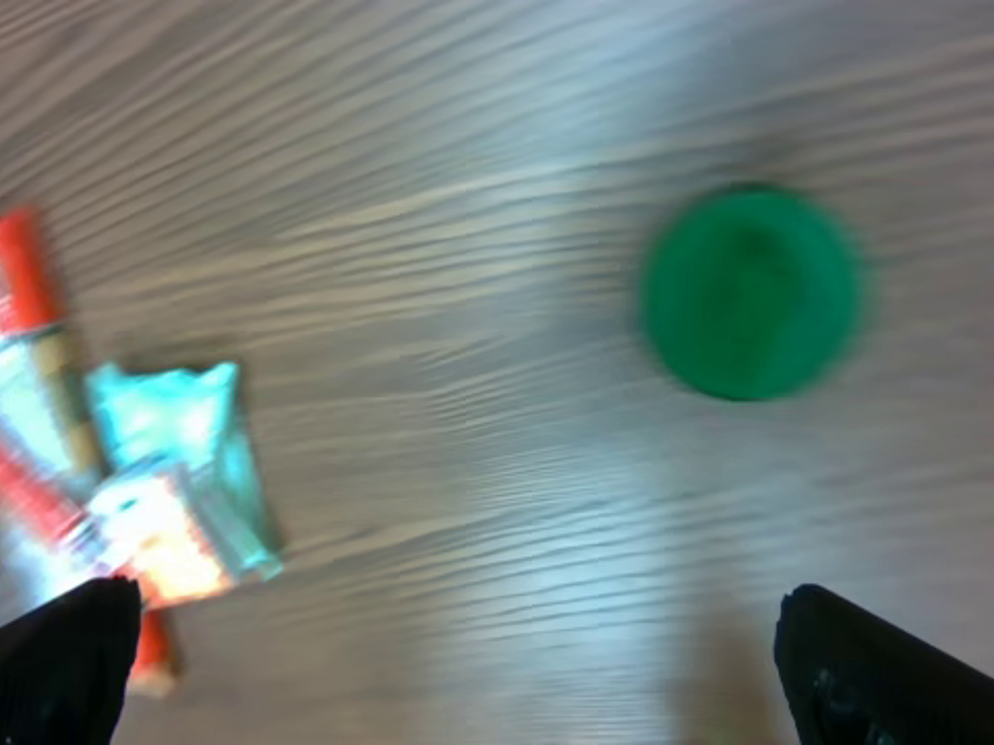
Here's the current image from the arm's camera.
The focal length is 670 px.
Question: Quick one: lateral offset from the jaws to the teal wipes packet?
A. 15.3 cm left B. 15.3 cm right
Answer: A

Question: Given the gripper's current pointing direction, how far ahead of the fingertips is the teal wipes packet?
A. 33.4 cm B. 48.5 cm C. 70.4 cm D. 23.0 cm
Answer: D

